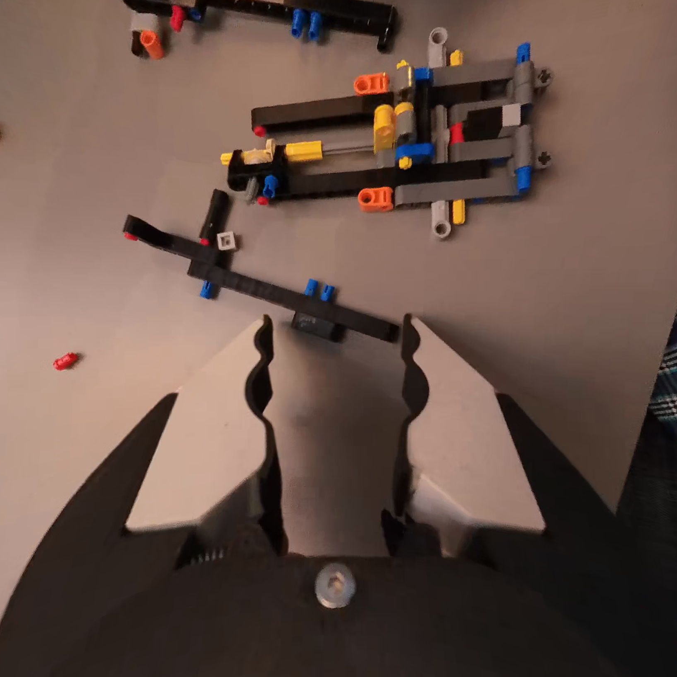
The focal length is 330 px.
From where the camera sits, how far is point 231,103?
0.554 feet

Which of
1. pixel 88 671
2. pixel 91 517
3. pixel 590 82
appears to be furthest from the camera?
pixel 590 82

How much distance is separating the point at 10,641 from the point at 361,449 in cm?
12.2

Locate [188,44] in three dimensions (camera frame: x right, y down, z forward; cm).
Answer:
(-7.5, -14.6, 17.3)

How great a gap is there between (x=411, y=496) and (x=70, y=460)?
0.602 ft

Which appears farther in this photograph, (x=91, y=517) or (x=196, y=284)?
(x=196, y=284)

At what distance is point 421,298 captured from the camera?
0.15m

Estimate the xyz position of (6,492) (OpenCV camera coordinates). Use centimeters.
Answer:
(-17.3, 8.1, 16.9)

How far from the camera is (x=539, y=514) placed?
0.200ft

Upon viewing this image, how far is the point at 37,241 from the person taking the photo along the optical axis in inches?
6.91

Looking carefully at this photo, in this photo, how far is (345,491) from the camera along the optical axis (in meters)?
0.15

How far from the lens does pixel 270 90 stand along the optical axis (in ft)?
0.55

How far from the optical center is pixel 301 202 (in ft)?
0.53

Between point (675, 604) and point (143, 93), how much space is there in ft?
1.17

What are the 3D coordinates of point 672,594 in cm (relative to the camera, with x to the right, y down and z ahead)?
(15.5, 12.0, 14.9)

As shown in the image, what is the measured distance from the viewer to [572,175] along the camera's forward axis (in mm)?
150

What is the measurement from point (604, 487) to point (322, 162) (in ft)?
0.63

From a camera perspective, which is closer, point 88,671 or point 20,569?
point 88,671

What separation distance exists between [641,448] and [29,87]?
357 millimetres

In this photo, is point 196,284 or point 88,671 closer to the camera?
point 88,671

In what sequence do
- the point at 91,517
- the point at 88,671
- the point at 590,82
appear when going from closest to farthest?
the point at 88,671 → the point at 91,517 → the point at 590,82

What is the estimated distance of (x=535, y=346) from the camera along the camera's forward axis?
14.8 cm

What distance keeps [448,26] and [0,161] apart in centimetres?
23.5
